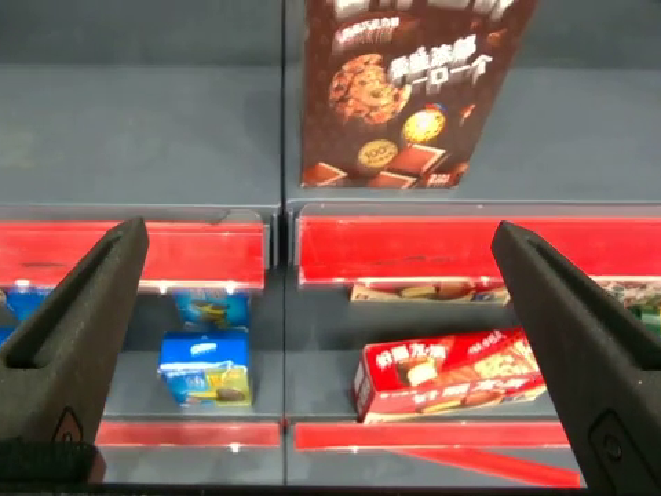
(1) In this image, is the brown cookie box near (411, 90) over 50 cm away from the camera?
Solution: no
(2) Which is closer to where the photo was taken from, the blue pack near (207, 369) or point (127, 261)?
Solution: point (127, 261)
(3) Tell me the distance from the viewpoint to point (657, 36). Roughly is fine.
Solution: 37 cm
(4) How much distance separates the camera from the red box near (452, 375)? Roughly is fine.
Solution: 52 cm
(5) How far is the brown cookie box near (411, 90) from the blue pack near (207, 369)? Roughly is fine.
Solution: 39 cm
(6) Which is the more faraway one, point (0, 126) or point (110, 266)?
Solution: point (0, 126)
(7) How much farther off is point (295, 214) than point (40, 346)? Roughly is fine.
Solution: 18 cm
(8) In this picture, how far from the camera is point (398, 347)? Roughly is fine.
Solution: 53 cm
